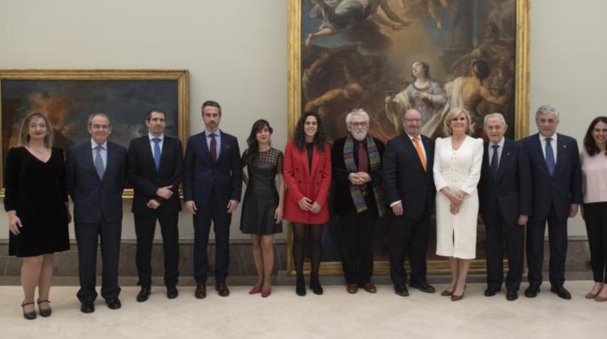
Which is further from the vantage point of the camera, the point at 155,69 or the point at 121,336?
the point at 155,69

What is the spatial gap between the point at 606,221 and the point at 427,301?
6.96ft

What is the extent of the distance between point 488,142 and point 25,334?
199 inches

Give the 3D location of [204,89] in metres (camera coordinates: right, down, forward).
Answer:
(-1.29, -1.05, 6.37)

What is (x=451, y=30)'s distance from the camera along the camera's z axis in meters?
6.29

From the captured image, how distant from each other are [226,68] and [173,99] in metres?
0.80

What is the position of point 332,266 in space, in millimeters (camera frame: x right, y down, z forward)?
(371, 1245, 6268)

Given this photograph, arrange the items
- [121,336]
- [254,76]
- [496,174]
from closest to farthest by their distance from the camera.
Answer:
[121,336], [496,174], [254,76]

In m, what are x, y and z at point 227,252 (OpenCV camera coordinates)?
(-0.87, 0.96, 5.59)

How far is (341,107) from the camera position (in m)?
6.23

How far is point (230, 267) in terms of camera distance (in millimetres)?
6435

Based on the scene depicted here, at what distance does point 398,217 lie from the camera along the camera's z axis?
18.3ft

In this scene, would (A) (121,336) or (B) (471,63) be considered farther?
(B) (471,63)

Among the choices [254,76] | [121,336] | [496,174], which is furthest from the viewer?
[254,76]

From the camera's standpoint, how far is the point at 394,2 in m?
6.23

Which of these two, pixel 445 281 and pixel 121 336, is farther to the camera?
pixel 445 281

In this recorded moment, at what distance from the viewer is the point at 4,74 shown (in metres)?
6.17

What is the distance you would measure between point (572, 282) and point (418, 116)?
2.92 m

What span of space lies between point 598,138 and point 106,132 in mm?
5258

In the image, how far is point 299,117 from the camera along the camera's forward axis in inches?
242

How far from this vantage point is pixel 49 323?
465 cm

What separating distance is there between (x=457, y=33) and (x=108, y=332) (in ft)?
17.3

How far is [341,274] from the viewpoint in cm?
626
